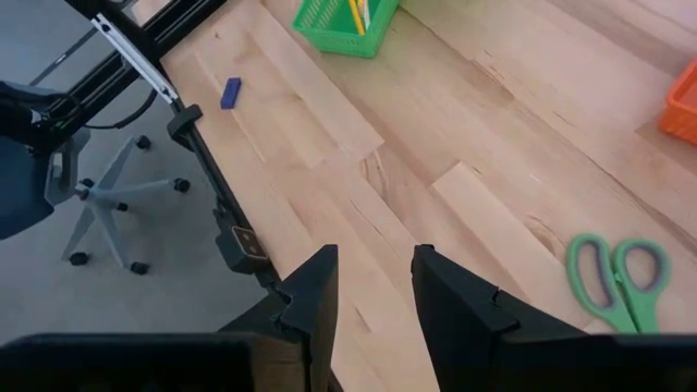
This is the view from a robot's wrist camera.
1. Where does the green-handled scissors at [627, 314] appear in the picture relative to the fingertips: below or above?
In the picture, the green-handled scissors at [627, 314] is below the fingertips.
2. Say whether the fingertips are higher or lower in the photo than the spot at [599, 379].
The fingertips are higher in the photo.
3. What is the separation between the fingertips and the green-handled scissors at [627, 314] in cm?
The Euclidean distance from the gripper fingertips to the green-handled scissors is 30.0 cm.
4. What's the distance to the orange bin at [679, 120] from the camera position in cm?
The depth of the orange bin is 30.0 cm.
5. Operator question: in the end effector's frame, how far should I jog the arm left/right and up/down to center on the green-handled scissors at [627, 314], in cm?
To center the green-handled scissors at [627, 314] on the tool axis, the gripper moves 22.4 cm to the right and 13.7 cm down.
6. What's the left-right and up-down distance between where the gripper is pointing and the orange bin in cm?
In its own frame, the gripper should go toward the orange bin by 27.4 cm to the right and 1.3 cm up.
